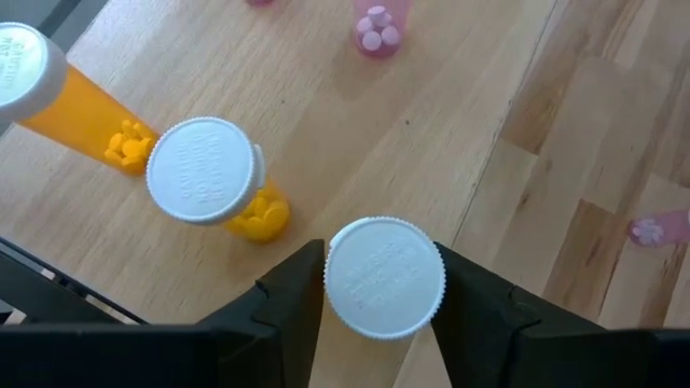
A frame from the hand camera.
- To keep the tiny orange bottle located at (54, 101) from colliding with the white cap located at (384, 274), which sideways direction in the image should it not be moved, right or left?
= right
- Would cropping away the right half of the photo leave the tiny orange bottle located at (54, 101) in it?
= yes
